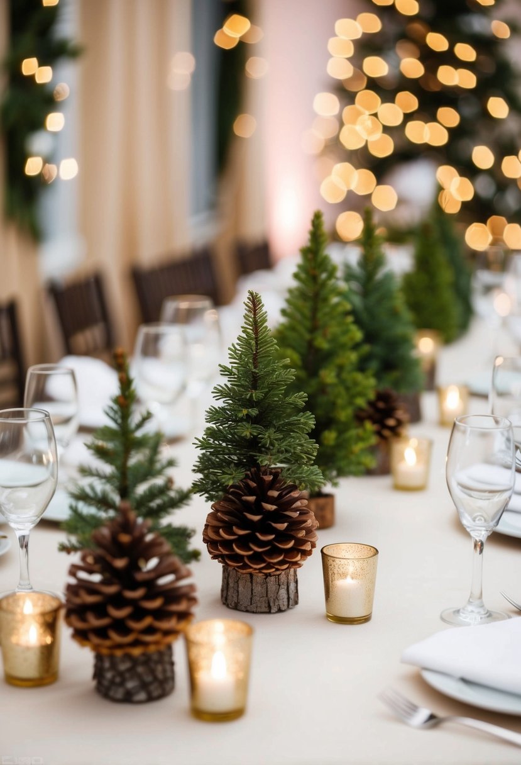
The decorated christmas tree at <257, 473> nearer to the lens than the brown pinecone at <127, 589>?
nope
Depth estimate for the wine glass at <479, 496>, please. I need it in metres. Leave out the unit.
1.21
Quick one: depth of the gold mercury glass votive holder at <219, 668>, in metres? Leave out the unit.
1.06
